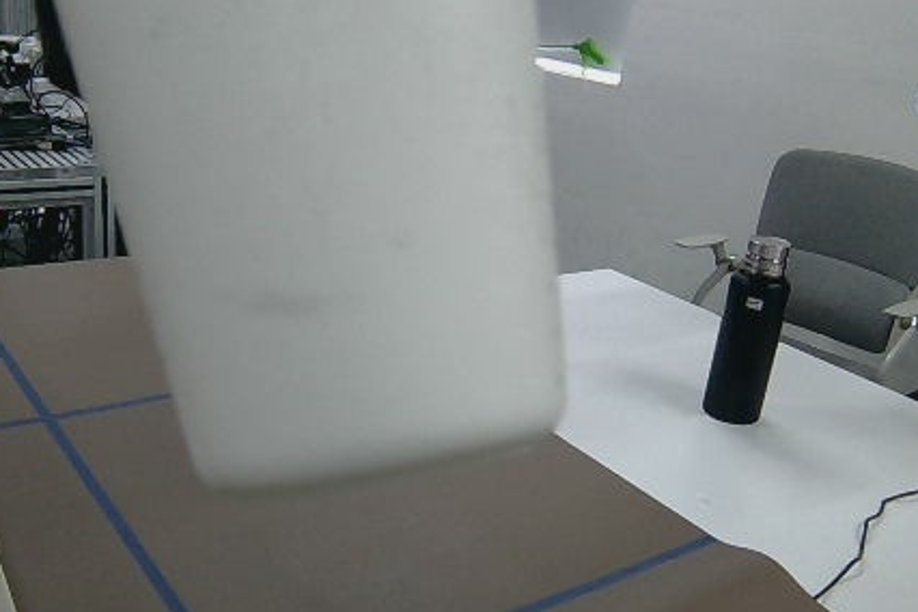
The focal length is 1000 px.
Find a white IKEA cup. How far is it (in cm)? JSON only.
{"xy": [298, 1], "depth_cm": 16.1}
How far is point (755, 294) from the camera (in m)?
1.179
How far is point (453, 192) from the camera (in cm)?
17.0
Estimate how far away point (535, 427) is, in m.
0.178
